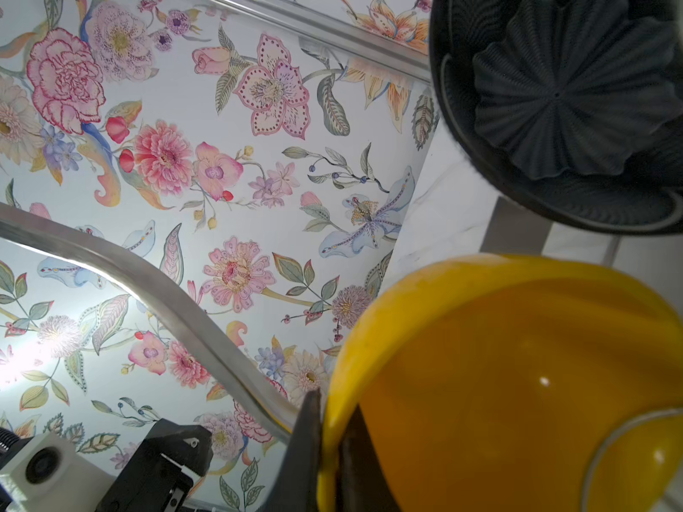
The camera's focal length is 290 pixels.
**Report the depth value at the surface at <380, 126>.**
From the viewpoint of this photo, the surface at <380, 126> is 55.1 cm away.

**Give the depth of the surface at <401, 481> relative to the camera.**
The surface at <401, 481> has a depth from the camera of 11.3 cm.

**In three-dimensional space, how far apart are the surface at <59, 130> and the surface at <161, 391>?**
A string stretched from the surface at <59, 130> to the surface at <161, 391> would measure 54.8 cm.

